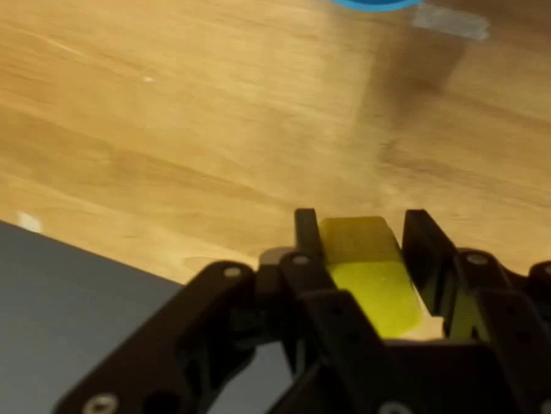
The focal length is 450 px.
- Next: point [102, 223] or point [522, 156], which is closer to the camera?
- point [522, 156]
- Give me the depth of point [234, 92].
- I'd say 31.0 centimeters.
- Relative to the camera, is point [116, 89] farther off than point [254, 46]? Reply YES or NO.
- YES
